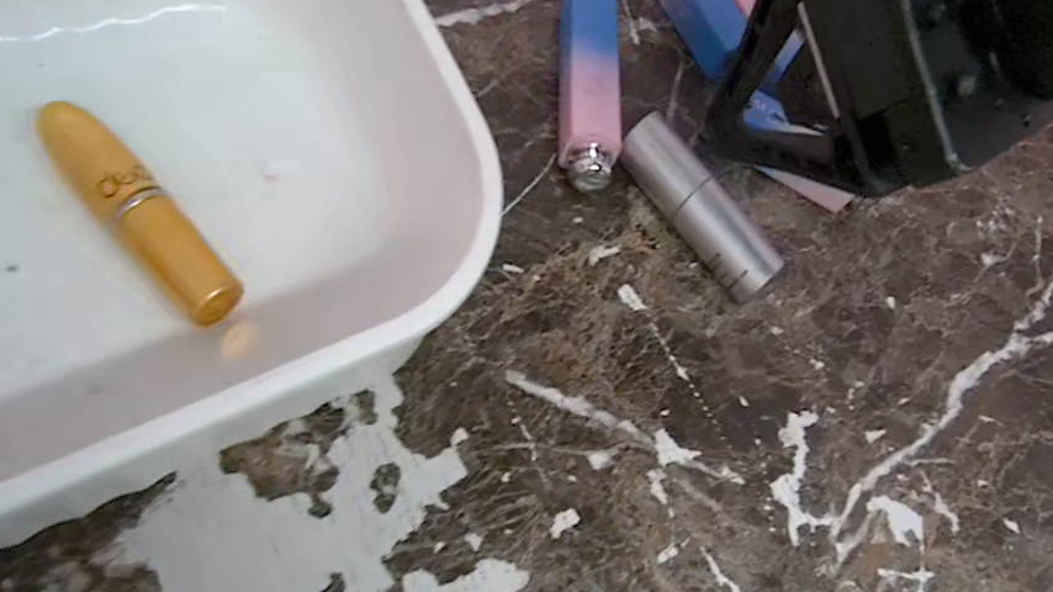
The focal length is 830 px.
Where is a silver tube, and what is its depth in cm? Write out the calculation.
Pixel: (734, 249)
Edges: (631, 128), (766, 285)
Size in the image = √((766 − 631)² + (285 − 128)²) = 207 px
Actual size ≈ 7.5 cm
Depth = focal length × actual size ÷ size in the image = 830 × 7.5 ÷ 207 = 30.1 cm
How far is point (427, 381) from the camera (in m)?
0.27
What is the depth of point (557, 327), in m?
0.30
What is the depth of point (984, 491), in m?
0.34
